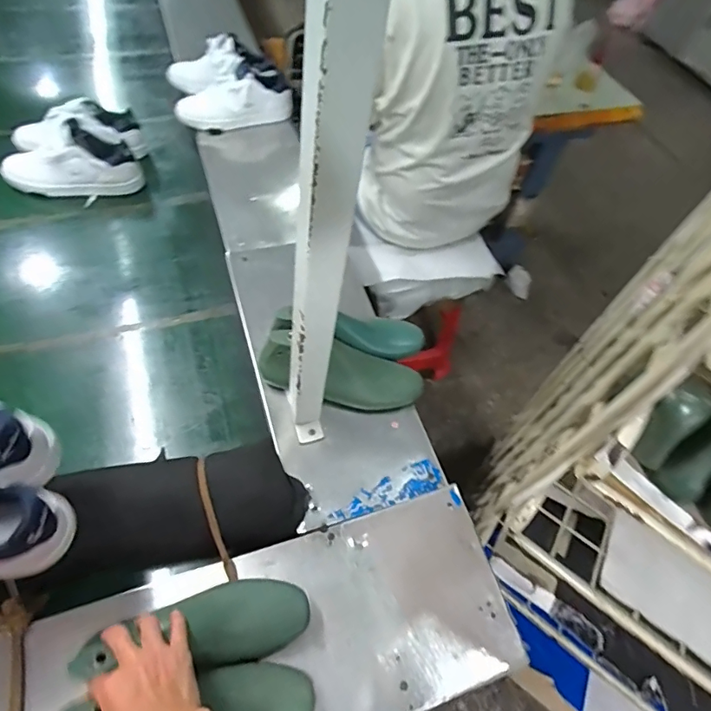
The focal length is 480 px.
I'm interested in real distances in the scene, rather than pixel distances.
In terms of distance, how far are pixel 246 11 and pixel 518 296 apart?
61.95 inches

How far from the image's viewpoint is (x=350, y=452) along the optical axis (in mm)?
753

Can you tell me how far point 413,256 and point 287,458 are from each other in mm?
697

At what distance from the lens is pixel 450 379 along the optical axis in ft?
5.329

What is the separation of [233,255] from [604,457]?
2.367 feet

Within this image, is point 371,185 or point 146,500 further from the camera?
point 371,185

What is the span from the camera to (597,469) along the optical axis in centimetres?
49.3

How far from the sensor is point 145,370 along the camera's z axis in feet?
2.715

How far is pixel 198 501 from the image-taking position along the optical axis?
25.89 inches

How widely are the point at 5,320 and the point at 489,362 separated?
1416 mm

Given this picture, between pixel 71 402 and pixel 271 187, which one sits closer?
pixel 71 402

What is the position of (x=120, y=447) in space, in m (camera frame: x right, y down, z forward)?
(-0.366, 0.144, 0.750)

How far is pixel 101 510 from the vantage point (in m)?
0.624

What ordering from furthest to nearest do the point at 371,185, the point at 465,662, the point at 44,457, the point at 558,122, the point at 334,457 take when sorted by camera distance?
1. the point at 558,122
2. the point at 371,185
3. the point at 334,457
4. the point at 465,662
5. the point at 44,457

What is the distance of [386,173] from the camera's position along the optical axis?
41.59 inches

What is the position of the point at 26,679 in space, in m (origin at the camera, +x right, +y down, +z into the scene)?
(-0.377, 0.371, 0.553)

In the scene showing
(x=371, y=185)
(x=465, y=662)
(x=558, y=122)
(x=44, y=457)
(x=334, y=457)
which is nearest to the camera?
(x=44, y=457)

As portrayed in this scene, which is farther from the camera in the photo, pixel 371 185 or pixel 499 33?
pixel 371 185

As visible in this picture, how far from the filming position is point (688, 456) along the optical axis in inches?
20.87

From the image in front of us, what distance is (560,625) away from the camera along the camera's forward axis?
33.51 inches

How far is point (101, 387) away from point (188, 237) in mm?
349

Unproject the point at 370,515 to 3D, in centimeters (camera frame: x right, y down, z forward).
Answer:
(2.2, 23.0, 69.3)

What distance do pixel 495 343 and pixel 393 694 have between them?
1350 mm
